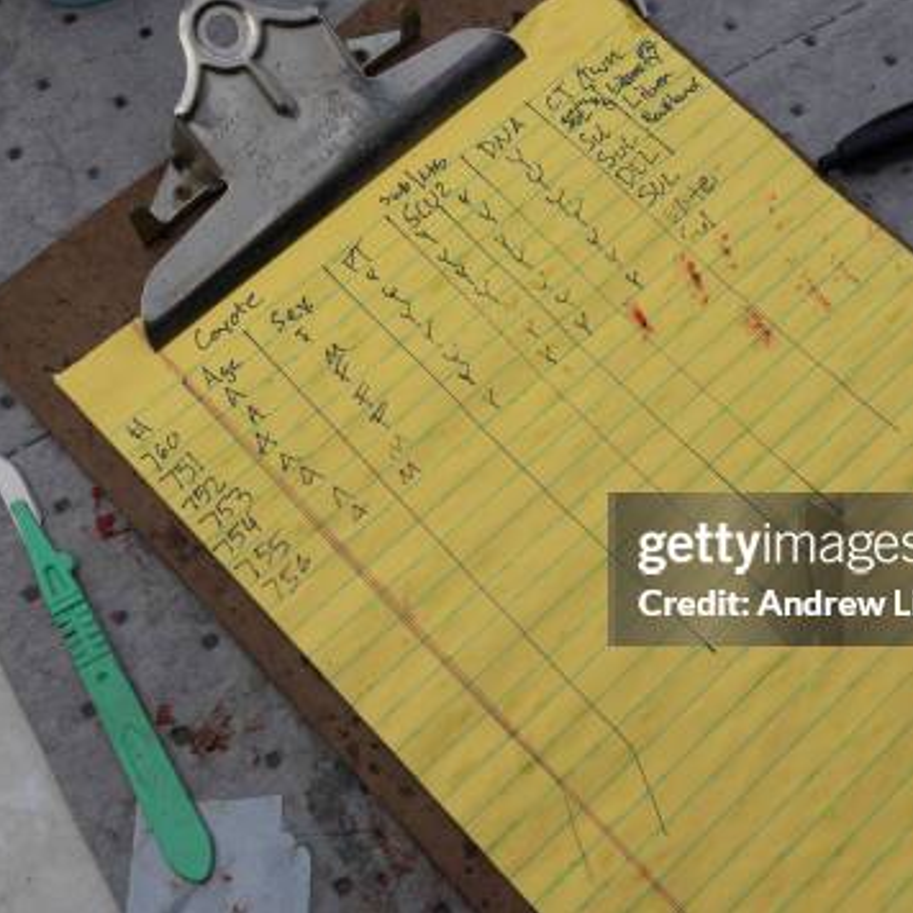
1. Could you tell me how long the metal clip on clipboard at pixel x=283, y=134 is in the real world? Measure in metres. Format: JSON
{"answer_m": 0.140}
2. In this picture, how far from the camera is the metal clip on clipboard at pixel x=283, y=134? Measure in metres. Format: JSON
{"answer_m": 0.600}
